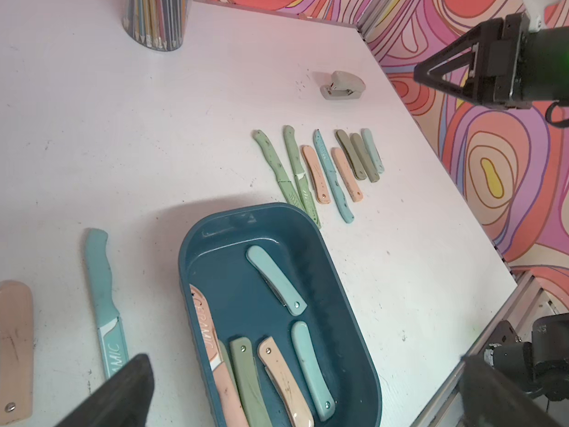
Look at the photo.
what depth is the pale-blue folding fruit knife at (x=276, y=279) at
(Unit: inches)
About 14.5 in.
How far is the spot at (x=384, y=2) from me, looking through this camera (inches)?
Looks like 30.4 in.
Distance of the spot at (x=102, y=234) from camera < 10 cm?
no
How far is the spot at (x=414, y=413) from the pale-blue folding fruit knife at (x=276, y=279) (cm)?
roughly 24.1 cm
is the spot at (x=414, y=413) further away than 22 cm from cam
yes
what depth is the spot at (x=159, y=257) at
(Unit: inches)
Roughly 13.3 in from the viewpoint.
